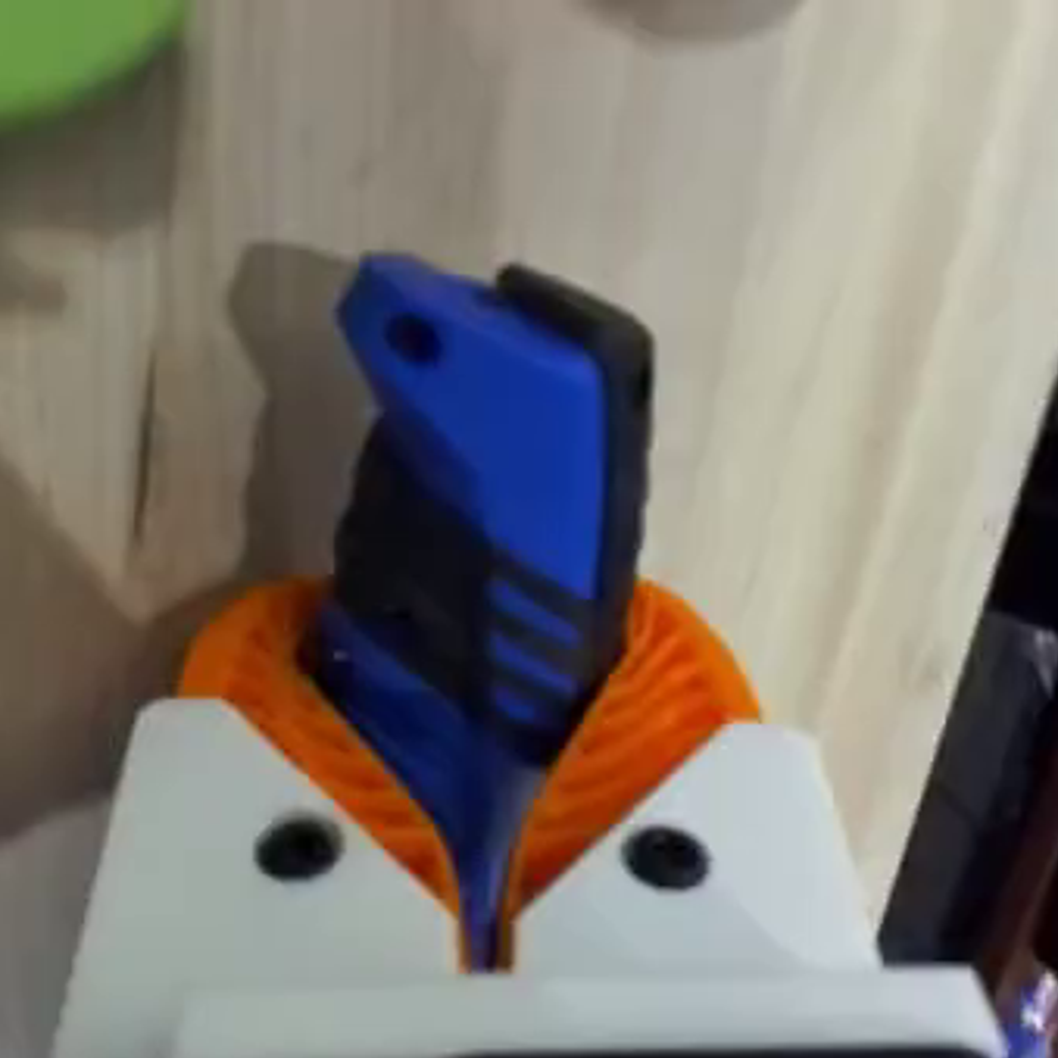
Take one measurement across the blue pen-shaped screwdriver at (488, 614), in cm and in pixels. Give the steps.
Physical size: about 4.4 cm
Edges: (327, 604), (623, 624)
Apparent size = sqrt((623 - 327)^2 + (624 - 604)^2) = 297 px
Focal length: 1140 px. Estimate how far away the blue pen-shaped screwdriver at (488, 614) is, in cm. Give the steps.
Depth = focal length * physical size / apparent size = 1140 * 4.4 / 297 = 16.9 cm
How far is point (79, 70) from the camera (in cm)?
13.0
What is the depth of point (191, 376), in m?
0.174
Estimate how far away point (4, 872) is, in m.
0.184
